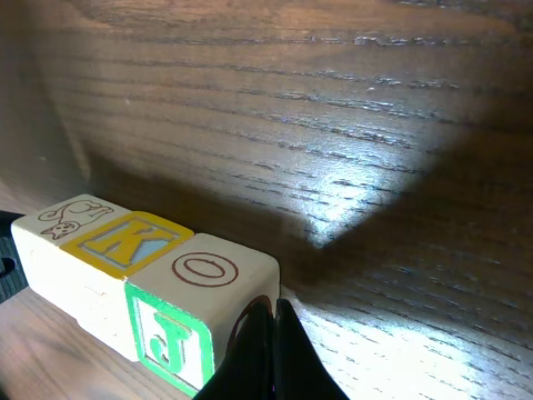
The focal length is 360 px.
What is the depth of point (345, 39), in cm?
7.0
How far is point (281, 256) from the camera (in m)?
0.098
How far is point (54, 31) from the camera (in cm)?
12.0
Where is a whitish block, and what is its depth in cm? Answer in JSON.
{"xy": [192, 293], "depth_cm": 8.9}
